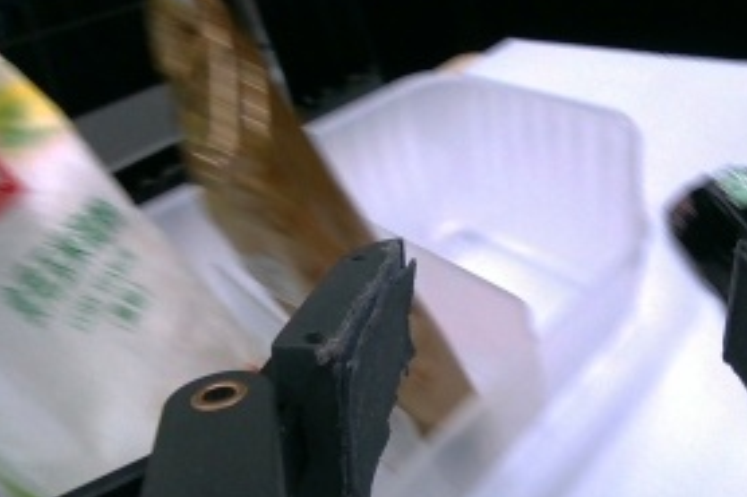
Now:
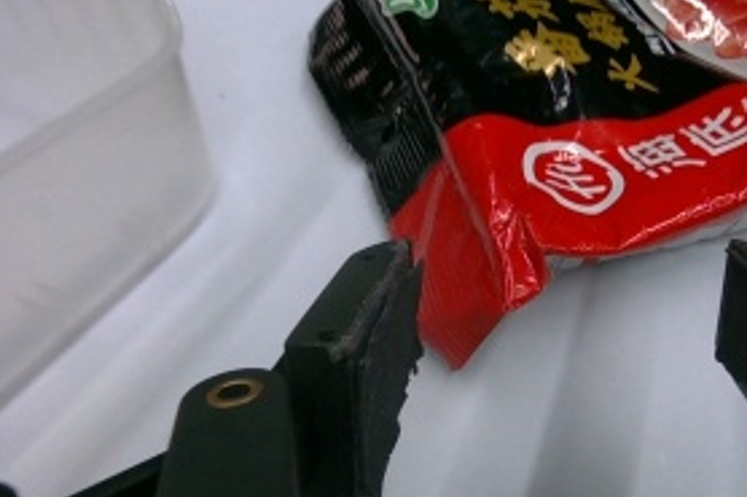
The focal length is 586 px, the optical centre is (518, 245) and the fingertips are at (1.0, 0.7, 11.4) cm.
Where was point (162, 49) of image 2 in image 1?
[630, 244]
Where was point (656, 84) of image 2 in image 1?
out of view
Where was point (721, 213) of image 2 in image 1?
out of view
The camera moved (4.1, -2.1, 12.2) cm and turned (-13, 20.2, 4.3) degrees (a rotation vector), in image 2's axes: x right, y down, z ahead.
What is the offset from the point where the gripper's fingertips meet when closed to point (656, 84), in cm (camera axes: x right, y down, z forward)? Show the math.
Match in image 1: out of view, so can't triangulate
Estimated depth ≈ 18.4 cm
Right of the camera = (x − centre x) × depth / focal length = (656 − 518) × 18.4 / 586 = 4.3 cm
Down from the camera = (y − centre y) × depth / focal length = (84 − 245) × 18.4 / 586 = -5.1 cm
From the fingertips = (right, down, depth) − fingertips = (4.3, -5.1, 18.4) − (1.0, 0.7, 11.4) = (3.3, -5.8, 7.0) cm
Between the fingers? no
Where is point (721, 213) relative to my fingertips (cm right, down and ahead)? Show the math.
Match in image 1: out of view, so can't triangulate
Estimated depth ≈ 14.3 cm
Right of the camera = (x − centre x) × depth / focal length = (721 − 518) × 14.3 / 586 = 5.0 cm
Down from the camera = (y − centre y) × depth / focal length = (213 − 245) × 14.3 / 586 = -0.8 cm
From the fingertips = (right, down, depth) − fingertips = (5.0, -0.8, 14.3) − (1.0, 0.7, 11.4) = (4.0, -1.5, 2.9) cm
Between the fingers? no
